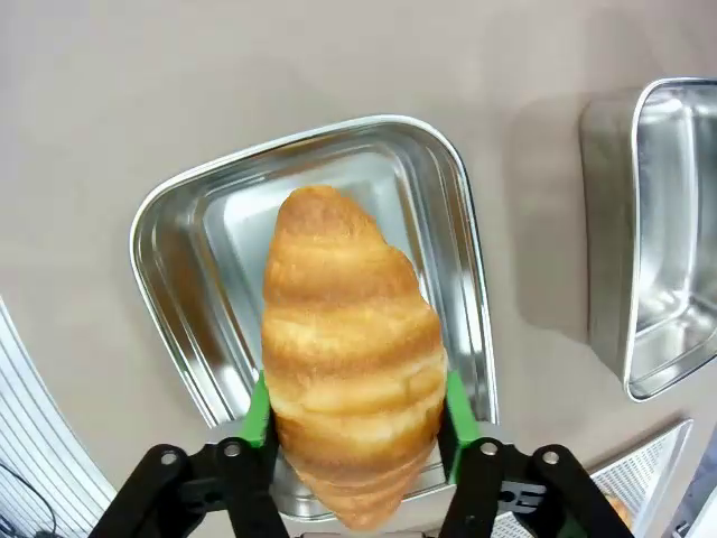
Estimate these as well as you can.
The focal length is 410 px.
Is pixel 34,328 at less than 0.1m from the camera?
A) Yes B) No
B) No
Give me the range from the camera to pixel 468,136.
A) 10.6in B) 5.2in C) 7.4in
C) 7.4in
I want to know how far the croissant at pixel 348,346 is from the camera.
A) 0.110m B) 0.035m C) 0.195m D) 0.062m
A) 0.110m
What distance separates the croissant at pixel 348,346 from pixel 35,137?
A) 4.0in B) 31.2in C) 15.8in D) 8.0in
D) 8.0in
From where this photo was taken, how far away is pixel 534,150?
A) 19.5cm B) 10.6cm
A) 19.5cm
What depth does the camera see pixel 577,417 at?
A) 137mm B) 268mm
B) 268mm
